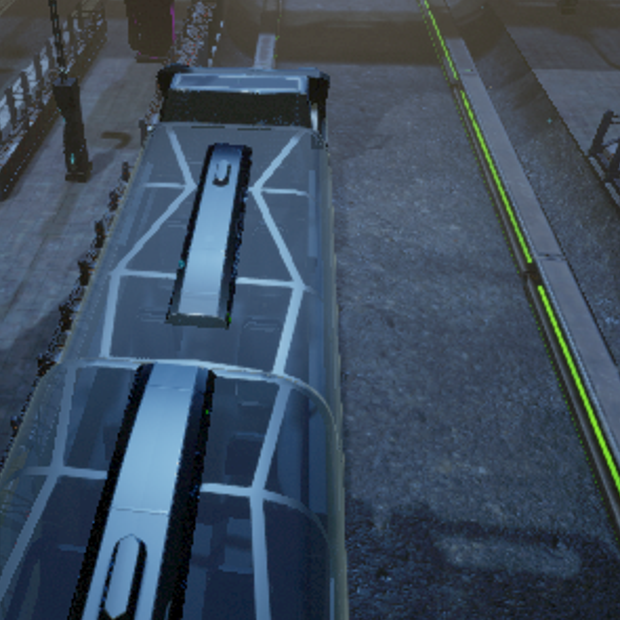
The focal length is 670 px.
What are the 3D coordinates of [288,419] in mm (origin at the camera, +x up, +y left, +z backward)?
(-1219, 294, -7710)

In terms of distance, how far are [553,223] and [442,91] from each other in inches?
314

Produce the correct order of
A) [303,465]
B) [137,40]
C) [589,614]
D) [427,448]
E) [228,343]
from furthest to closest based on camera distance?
[137,40]
[427,448]
[589,614]
[228,343]
[303,465]

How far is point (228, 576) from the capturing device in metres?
4.64

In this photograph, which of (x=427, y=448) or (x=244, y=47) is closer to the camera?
(x=427, y=448)

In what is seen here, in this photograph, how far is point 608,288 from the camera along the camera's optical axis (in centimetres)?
1561

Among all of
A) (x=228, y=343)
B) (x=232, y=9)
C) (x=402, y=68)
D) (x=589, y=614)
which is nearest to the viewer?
(x=228, y=343)

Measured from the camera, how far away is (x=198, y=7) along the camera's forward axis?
928 inches

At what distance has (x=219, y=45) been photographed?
23.3m

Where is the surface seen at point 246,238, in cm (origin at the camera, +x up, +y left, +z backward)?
(109, 101, -1017)

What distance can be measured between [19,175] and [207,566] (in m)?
13.0

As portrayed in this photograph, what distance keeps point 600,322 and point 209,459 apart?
413 inches

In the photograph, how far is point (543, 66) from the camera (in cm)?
2270

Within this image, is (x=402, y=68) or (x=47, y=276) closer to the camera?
(x=47, y=276)

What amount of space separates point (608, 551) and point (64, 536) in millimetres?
8471

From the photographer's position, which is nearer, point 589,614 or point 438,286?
point 589,614

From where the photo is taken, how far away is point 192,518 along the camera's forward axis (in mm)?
4098

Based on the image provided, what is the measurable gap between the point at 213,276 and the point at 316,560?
2.77 m

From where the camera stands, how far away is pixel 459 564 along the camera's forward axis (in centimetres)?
1082

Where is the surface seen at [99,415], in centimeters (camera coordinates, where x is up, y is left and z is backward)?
(-118, 238, -729)

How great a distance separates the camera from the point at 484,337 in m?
14.6

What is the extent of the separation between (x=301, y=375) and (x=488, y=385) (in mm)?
6387

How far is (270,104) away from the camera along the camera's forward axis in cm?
936
